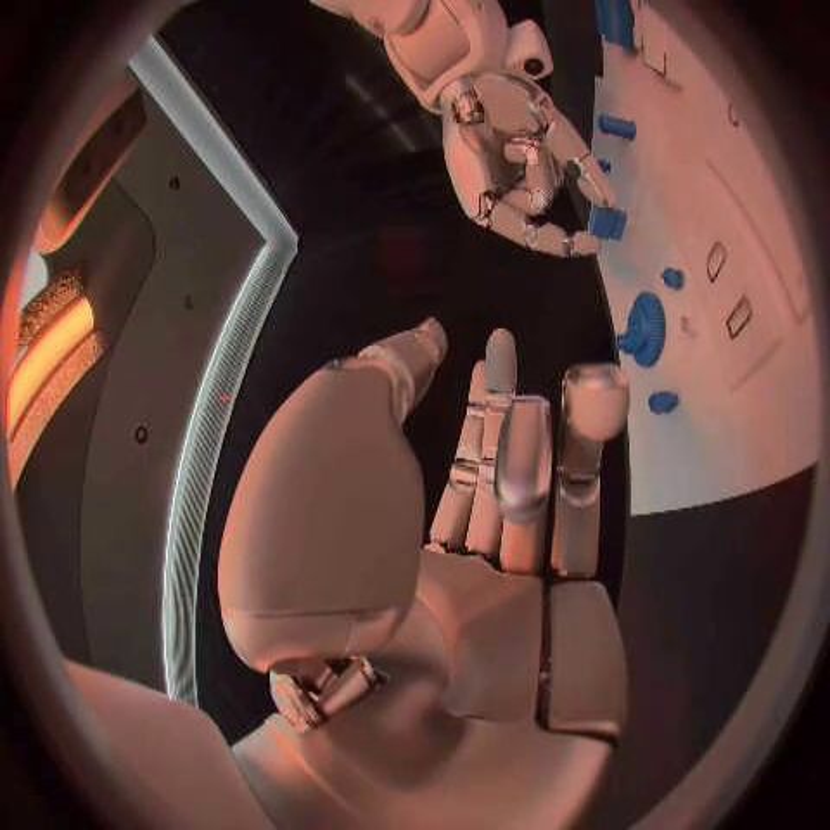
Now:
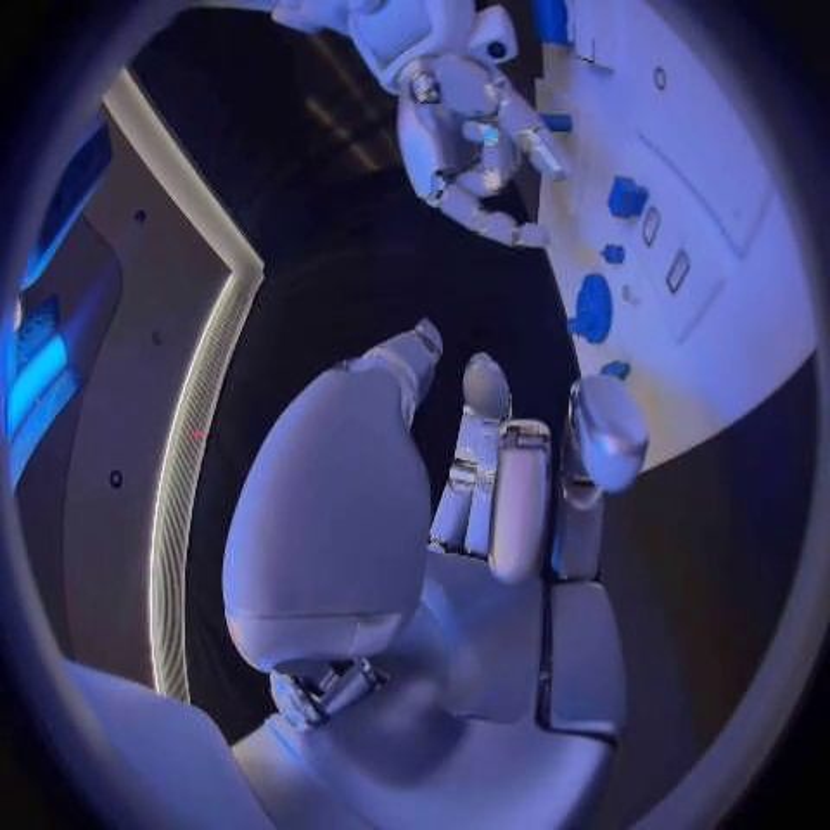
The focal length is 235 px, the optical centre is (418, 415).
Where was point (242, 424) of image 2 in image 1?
[270, 393]
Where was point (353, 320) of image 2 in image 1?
[388, 301]
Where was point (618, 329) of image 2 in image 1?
[670, 358]
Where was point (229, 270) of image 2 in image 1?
[263, 240]
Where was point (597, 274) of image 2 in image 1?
[653, 294]
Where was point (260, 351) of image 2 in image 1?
[291, 323]
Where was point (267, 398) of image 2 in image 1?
[296, 370]
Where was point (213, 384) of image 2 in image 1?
[243, 352]
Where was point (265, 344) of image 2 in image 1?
[297, 317]
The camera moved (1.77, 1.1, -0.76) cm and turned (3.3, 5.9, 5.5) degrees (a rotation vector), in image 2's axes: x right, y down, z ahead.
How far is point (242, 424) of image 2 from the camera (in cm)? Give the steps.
Match in image 1: (270, 393)
Lens distortion: too large to triangulate
Depth ≈ 96.0 cm
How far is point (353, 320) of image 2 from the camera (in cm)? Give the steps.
Match in image 1: (388, 301)
Lens distortion: too large to triangulate
Depth ≈ 89.0 cm
